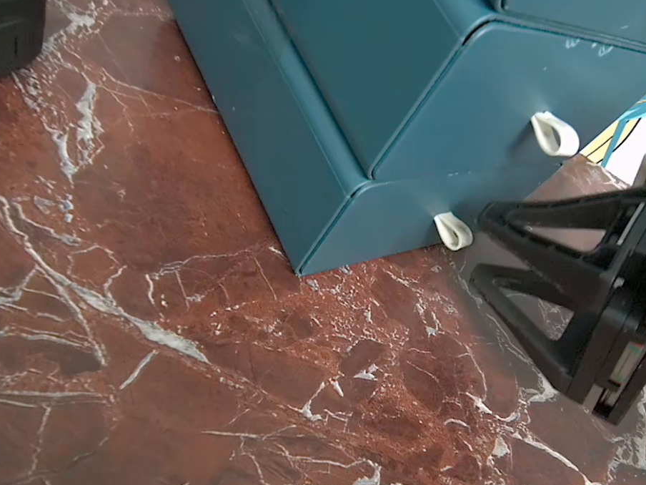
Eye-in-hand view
**What's the distance from my viewpoint to the spot at pixel (507,107)? Tell me briefly.**
Depth: 21.6 cm.

**What's the distance from my viewpoint to the spot at pixel (554,212)? Tell me briefly.**
Looks like 24.8 cm.

**By what amount is the spot at pixel (499,227) deeper than the spot at pixel (341,33)? Tell me briefly.**
I'd say 4.2 cm.

**Determine the distance from the spot at pixel (507,107) to the spot at pixel (151,363). Tell me briefly.**
18.5 cm

**Which is the far one, the spot at pixel (151,363) or the spot at pixel (251,159)? Tell me briefly.**
The more distant is the spot at pixel (251,159).

